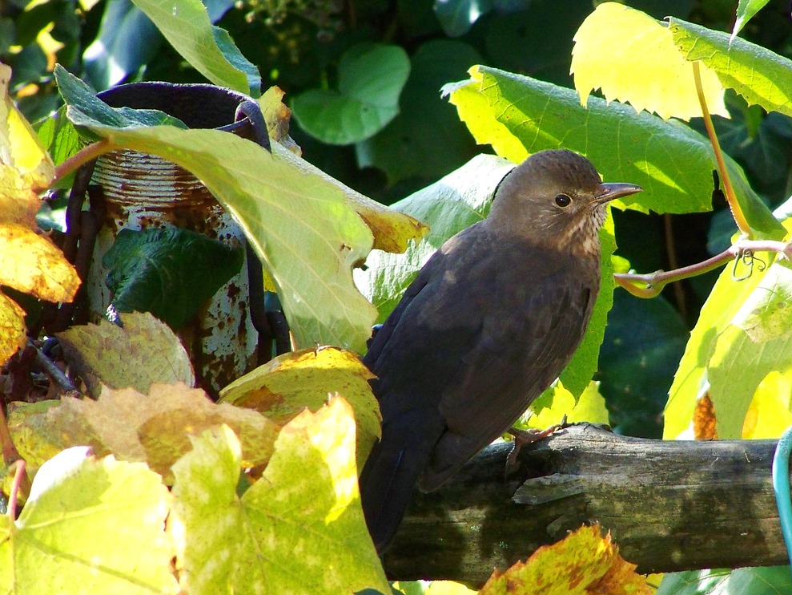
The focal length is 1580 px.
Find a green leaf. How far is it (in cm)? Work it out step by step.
Location: (596, 136)
Edges: (451, 87), (777, 226)
Apparent size = sqrt((777 - 451)^2 + (226 - 87)^2) = 354 px
Real size: about 19.4 cm
Depth = focal length * real size / apparent size = 1580 * 19.4 / 354 = 86.6 cm
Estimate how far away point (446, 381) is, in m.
0.903
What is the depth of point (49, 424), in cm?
53.1
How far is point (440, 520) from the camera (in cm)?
71.3
